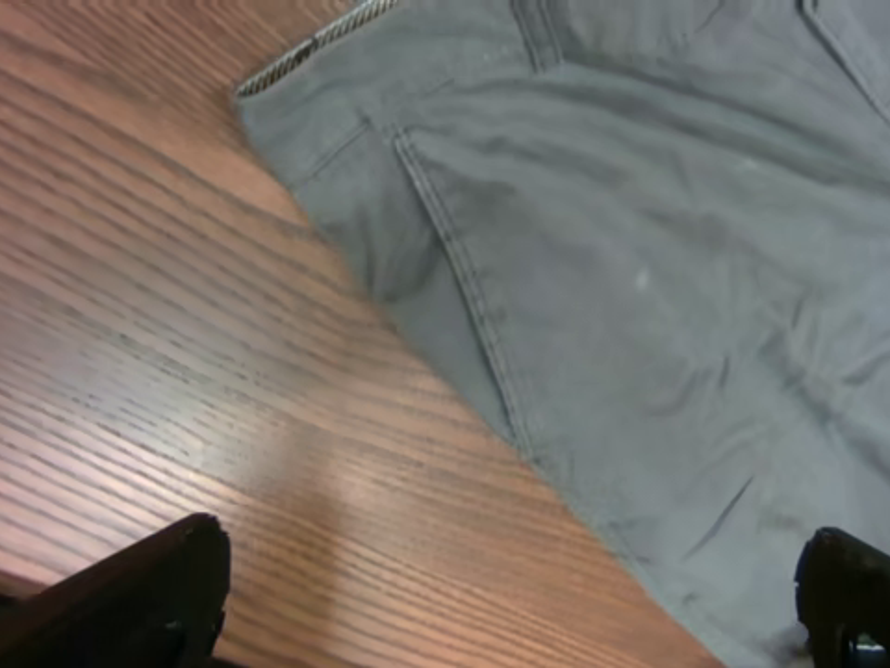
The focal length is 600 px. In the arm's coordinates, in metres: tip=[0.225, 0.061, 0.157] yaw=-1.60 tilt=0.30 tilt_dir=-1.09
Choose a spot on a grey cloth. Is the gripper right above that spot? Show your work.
Grey cloth: at (701, 316)
Going straight down, the gripper lands at: (409, 295)
Gap right in the image ≈ 0.139 m
Gap up in the image ≈ -0.017 m
Image right, in the arm's axes = (cos(yaw), sin(yaw)) = (cos(-1.60), sin(-1.60)) = (-0.029, -1.000)
Image up, in the arm's axes = (-sin(yaw), cos(yaw)) = (1.000, -0.029)
Move = gap right · image right + gap up · image up = 0.139 · (-0.029, -1.000) + (-0.017) · (1.000, -0.029) = (-0.021, -0.139) m
Goal = tip + move = (0.225, 0.061) + (-0.021, -0.139) = (0.204, -0.078) m
Length of the move = √((-0.021)² + (-0.139)²) = 0.141 m
Lined up (within 0.02 m)? 0.141 ≥ 0.02, so no
